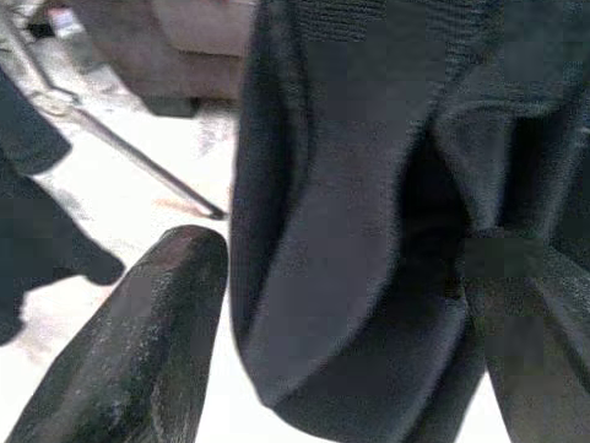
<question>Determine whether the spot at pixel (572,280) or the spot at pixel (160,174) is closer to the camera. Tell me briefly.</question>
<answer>Looks like the spot at pixel (572,280).</answer>
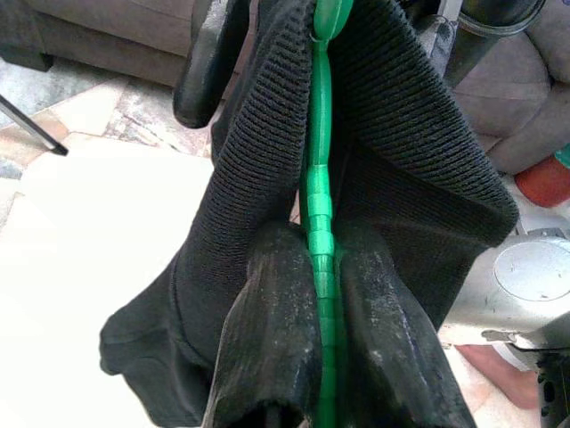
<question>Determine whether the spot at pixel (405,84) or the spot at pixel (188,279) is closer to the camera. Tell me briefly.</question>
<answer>Looks like the spot at pixel (405,84).</answer>
